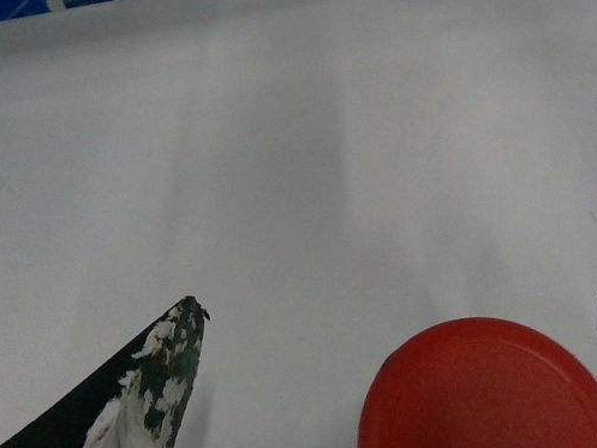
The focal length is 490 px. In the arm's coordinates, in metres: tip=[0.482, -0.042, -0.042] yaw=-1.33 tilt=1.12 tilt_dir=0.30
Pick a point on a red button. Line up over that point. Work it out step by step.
Red button: at (494, 401)
Going straight down, the gripper lands at: (419, 367)
Gap right in the picture ≈ 0.013 m
Gap up in the picture ≈ -0.024 m
Picture right, in the arm's axes = (cos(yaw), sin(yaw)) = (cos(-1.33), sin(-1.33)) = (0.238, -0.971)
Picture up, in the arm's axes = (-sin(yaw), cos(yaw)) = (0.971, 0.238)
Move = gap right × picture right + gap up × picture up = 0.013 × (0.238, -0.971) + (-0.024) × (0.971, 0.238) = (-0.020, -0.018) m
Goal = tip + move = (0.482, -0.042) + (-0.020, -0.018) = (0.462, -0.060) m
Length of the move = √((-0.020)² + (-0.018)²) = 0.027 m
Lined up before the move (within 0.02 m)? 0.027 ≥ 0.02, so no
